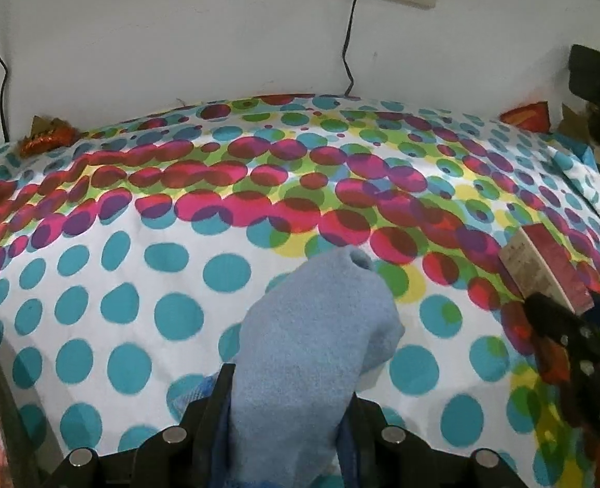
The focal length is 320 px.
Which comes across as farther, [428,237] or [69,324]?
[428,237]

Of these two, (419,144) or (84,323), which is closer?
(84,323)

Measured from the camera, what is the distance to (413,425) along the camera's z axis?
4.42 inches

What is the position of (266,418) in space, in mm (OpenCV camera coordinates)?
(-10, 50, 83)

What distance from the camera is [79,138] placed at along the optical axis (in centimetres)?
26.1

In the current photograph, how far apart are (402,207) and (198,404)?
16.7 cm

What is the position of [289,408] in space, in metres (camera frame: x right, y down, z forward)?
(-0.003, 0.047, 0.083)

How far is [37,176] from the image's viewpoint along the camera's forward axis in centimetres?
22.1

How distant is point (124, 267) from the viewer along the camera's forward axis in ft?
0.505

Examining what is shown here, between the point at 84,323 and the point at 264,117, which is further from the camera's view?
the point at 264,117

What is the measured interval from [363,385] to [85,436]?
0.418ft

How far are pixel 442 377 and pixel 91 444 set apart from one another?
6.40 inches

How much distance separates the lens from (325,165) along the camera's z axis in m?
0.223

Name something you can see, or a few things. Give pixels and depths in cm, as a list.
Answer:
- rolled light-blue sock (312, 357): 9.0 cm
- polka-dot bedspread (120, 263): 15.6 cm

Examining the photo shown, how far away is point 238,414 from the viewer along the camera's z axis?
84 mm

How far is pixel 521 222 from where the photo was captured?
0.203m

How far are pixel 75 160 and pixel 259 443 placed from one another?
279mm

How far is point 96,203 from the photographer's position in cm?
18.9
